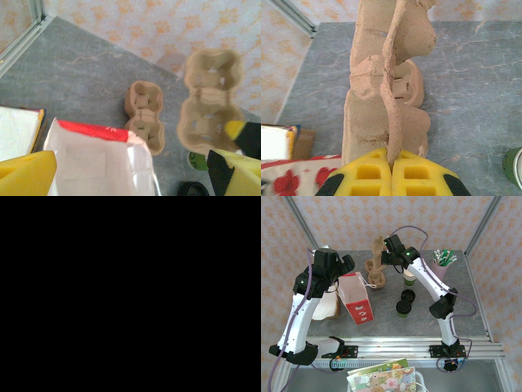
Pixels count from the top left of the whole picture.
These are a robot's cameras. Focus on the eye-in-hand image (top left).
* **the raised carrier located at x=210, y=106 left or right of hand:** Right.
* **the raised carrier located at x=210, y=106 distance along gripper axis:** 19.4cm.
